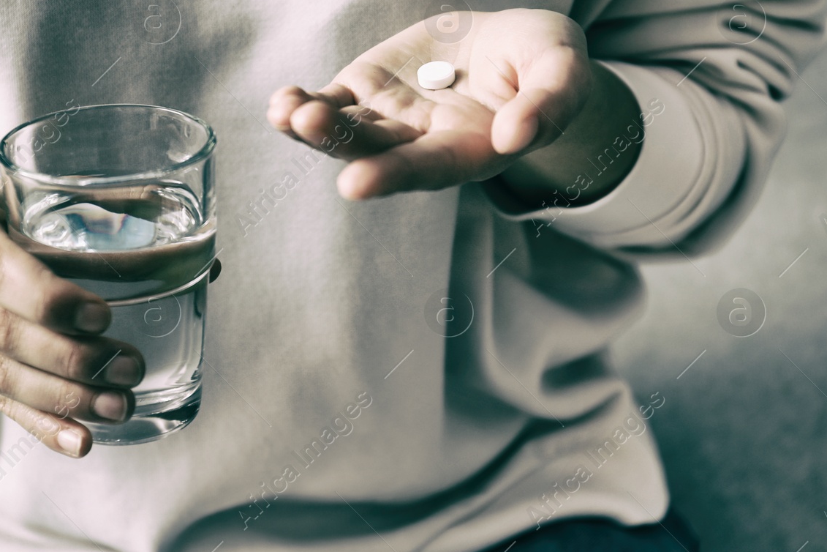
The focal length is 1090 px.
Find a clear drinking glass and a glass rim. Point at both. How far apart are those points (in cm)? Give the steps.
Clear drinking glass: pixel (125, 238), depth ~ 39.2 cm
Glass rim: pixel (107, 178), depth ~ 36.6 cm
Offset across the image ~ 2.2 cm
Depth offset = 39.2 - 36.6 = 2.6 cm
Distance = sqrt(offset across the image**2 + depth offset**2) = sqrt(2.2**2 + 2.6**2) = 3.4 cm
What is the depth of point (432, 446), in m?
0.559
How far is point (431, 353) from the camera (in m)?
0.561
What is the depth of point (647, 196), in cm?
53.4
